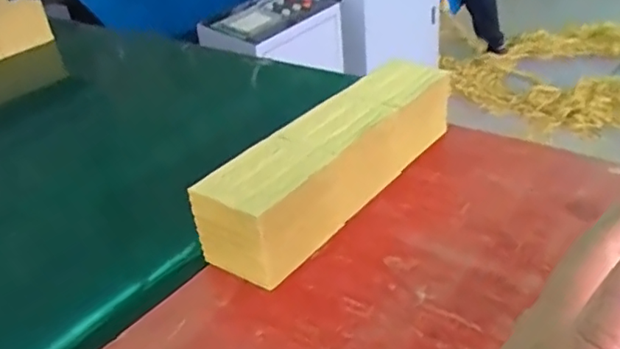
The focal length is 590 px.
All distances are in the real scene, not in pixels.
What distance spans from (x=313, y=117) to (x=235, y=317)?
0.324 metres

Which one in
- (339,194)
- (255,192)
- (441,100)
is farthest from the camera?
(441,100)

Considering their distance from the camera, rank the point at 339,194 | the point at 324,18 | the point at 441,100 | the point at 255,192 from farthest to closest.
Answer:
the point at 324,18 → the point at 441,100 → the point at 339,194 → the point at 255,192

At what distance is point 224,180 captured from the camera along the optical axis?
74.6cm

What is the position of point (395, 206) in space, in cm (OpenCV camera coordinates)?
(12.4, 4.6, 85.2)

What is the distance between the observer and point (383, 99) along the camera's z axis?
90.8 cm

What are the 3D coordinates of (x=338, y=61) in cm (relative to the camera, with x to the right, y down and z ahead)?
(11.7, -46.8, 243.1)

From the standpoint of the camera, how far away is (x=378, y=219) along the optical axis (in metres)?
0.831

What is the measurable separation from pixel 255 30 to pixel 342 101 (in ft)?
4.413

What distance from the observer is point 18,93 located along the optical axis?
61.69 inches

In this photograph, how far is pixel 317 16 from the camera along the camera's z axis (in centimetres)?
229.2

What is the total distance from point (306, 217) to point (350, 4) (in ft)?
6.345

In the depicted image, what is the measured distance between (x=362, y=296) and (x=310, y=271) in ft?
0.258

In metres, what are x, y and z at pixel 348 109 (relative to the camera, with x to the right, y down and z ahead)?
(0.058, -0.098, 0.886)

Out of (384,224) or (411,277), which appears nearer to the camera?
(411,277)

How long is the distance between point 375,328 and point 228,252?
0.203 m

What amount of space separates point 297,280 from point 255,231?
0.098 m

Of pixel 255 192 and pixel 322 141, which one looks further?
pixel 322 141

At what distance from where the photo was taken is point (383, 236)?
799mm

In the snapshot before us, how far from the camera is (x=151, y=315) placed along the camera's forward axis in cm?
70.6

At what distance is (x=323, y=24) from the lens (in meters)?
2.322

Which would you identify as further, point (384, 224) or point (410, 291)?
point (384, 224)

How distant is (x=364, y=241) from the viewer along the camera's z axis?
793 mm
